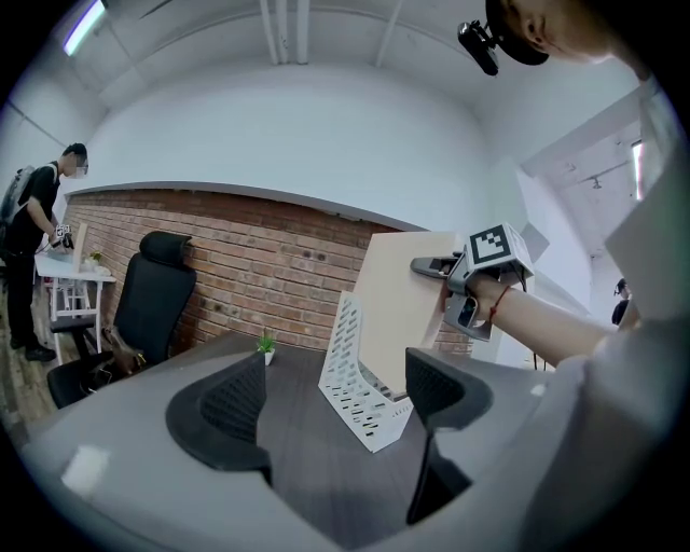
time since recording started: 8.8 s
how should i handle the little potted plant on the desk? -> grip it gently by the pot and keep it upright so you don't crush the leaves.
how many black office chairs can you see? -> just one
Distance of the file holder at pixel x=355, y=377 from the lens? I need it in inches. -> 13.2 in
How far does the camera sit from the surface at x=344, y=400? I need it in inches. -> 13.2 in
which of the surface at x=444, y=182 and the folder at pixel x=400, y=314 does the camera see from farther away -> The surface at x=444, y=182
distance camera the surface at x=414, y=270
I need it in inches. -> 12.0 in
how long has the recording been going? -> it's been going for 8.8 seconds.
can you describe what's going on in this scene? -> someone wearing a gripper on their hand is holding a flat cream-colored item at a white perforated holder on a dark desk. behind the desk there's a low brick wall and a black office chair. off to the left, another person in dark clothes stands at a small white table.
